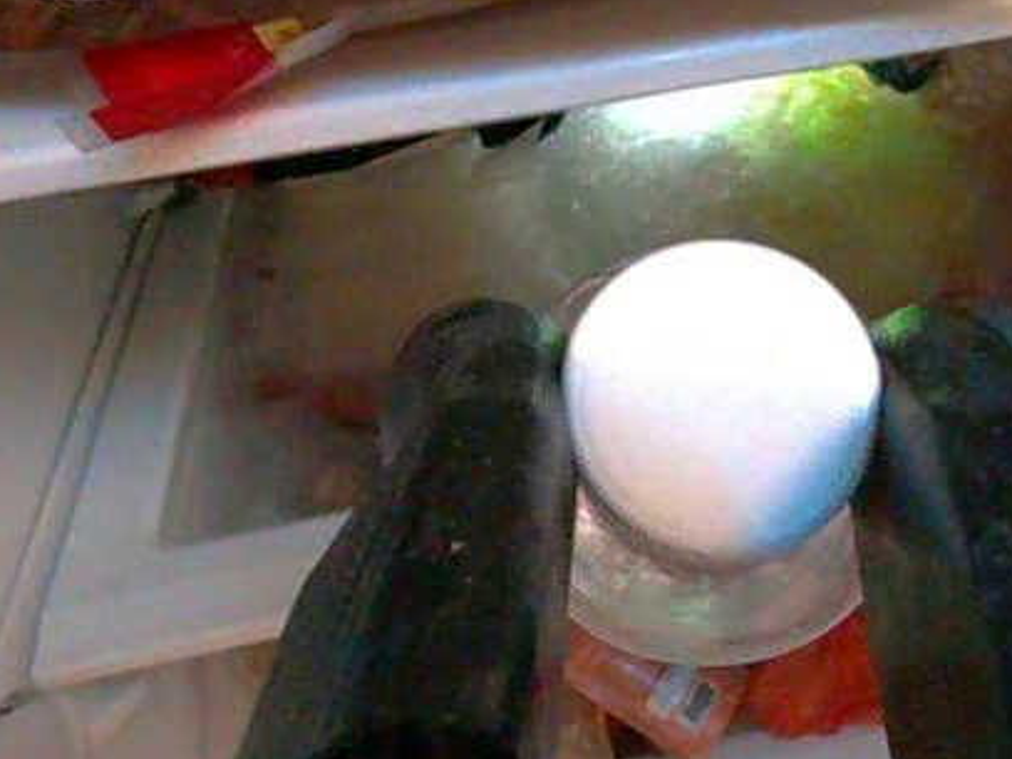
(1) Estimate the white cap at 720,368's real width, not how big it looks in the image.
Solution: Just about 1.1 inches.
